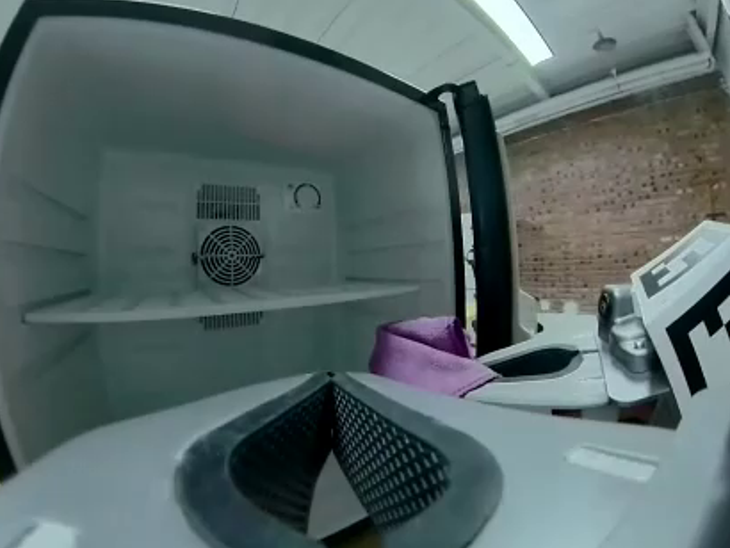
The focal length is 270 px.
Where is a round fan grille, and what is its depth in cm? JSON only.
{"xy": [227, 257], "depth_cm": 34.6}
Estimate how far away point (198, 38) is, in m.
0.15
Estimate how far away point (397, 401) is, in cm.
7.7
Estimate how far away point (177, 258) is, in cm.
32.2
